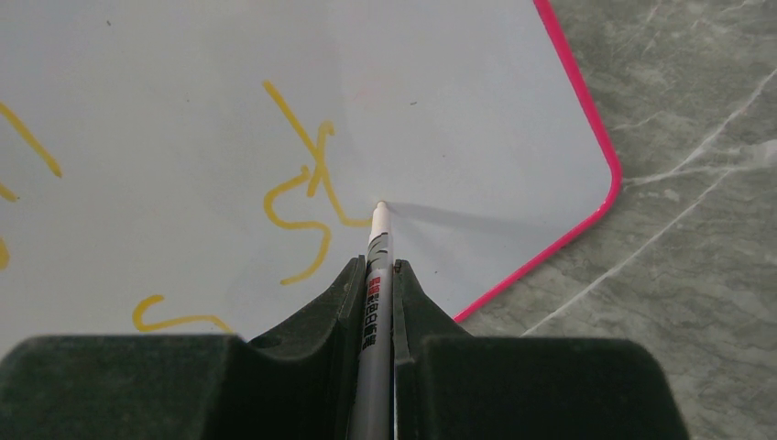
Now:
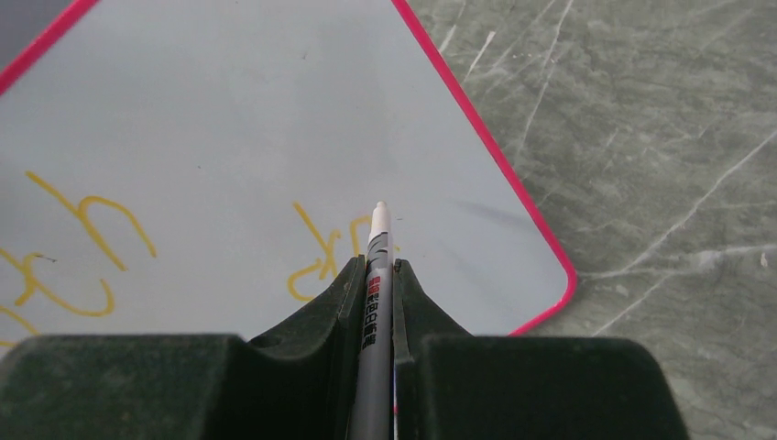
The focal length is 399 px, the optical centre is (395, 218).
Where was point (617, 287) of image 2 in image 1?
[665, 192]
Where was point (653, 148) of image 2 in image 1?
[706, 19]
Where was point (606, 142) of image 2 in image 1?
[645, 18]
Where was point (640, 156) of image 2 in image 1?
[690, 31]
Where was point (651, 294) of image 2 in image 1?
[706, 197]
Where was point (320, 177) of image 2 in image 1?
[300, 40]
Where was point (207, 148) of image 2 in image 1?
out of view
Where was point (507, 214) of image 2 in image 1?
[555, 95]
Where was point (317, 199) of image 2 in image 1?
[298, 76]
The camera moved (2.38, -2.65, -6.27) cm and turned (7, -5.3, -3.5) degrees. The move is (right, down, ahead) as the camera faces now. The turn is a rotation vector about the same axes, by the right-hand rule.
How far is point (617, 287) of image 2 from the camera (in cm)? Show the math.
Same point in image 1: (665, 192)
Lens distortion: small
With the camera's turn undone = (665, 192) rotated by (-7, 5.3, 3.5) degrees = (723, 260)
Disparity in x = 723 − 617 = 106 px
Pixels from centre = 723 − 395 = 328 px
Depth = (focal length × move right − pixels from centre × move ahead) ÷ disparity = (399 × 2.38 − 328 × (-6.27)) ÷ 106 = (949.62 − (-2056.56)) ÷ 106 = 3006.18 ÷ 106 = 28.4 cm
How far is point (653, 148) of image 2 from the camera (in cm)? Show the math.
Same point in image 1: (706, 19)
Lens distortion: small
With the camera's turn undone = (706, 19) rotated by (-7, 5.3, 3.5) degrees = (763, 84)
Disparity in x = 763 − 653 = 110 px
Pixels from centre = 763 − 395 = 368 px
Depth = (focal length × move right − pixels from centre × move ahead) ÷ disparity = (399 × 2.38 − 368 × (-6.27)) ÷ 110 = (949.62 − (-2307.36)) ÷ 110 = 3256.98 ÷ 110 = 29.6 cm
